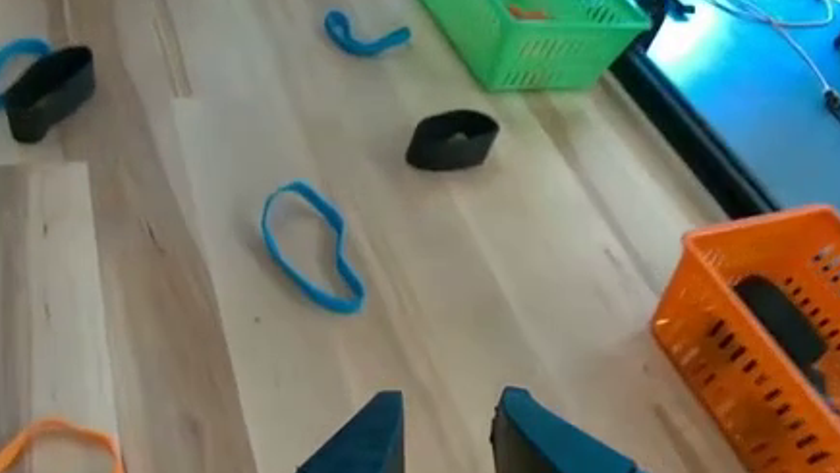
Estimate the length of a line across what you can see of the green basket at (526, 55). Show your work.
True size ≈ 13.4 cm
Edges: (441, 26), (647, 26)
Size in the image = 647 - 441 = 206 px
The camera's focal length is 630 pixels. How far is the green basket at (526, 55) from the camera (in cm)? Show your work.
Distance from the camera = focal length × true size / size in the image = 630 × 13.4 / 206 = 41.0 cm
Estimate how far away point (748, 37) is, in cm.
267.9
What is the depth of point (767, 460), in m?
0.267
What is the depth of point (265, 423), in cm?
23.7
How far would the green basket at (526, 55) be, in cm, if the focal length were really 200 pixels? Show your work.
Distance from the camera = focal length × true size / size in the image = 200 × 13.4 / 206 = 13.0 cm
